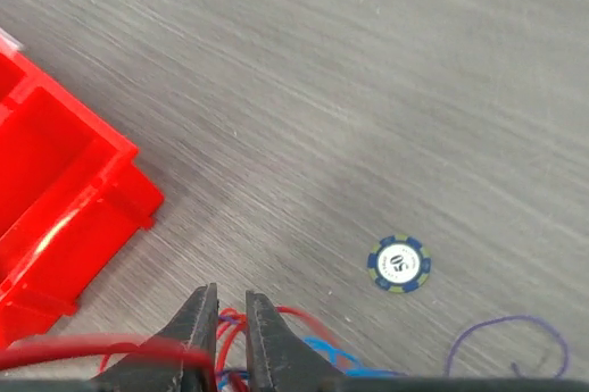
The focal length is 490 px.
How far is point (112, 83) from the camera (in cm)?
45.9
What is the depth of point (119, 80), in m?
0.457
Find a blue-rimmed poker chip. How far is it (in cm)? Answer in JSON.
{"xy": [398, 260], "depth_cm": 32.8}
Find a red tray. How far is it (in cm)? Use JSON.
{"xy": [17, 192], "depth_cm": 41.3}
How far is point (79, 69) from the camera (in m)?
0.478
